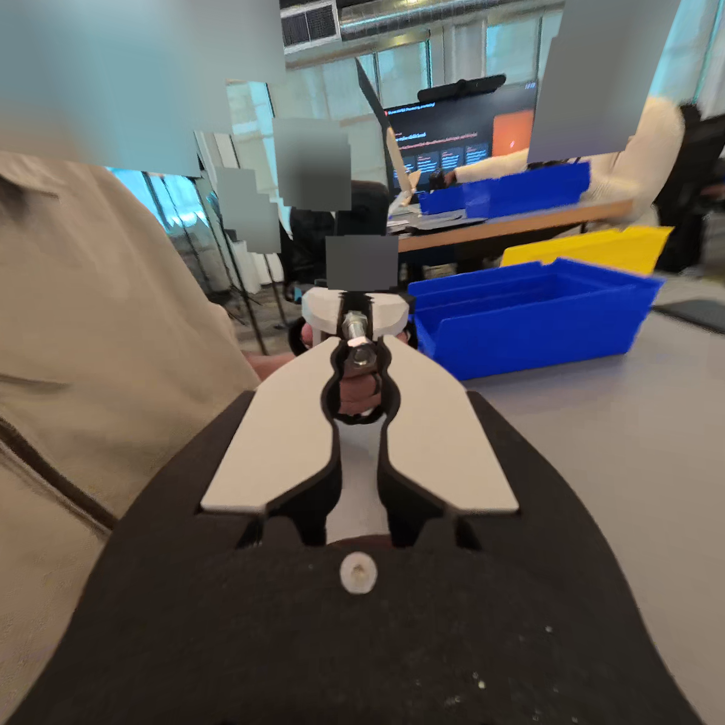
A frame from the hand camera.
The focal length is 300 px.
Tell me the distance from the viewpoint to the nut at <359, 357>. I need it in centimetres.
13.7cm
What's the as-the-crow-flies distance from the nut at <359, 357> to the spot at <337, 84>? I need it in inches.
212.2in
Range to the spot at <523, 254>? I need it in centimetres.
70.6cm
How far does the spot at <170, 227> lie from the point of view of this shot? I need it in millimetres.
3982mm
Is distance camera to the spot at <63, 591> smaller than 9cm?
no
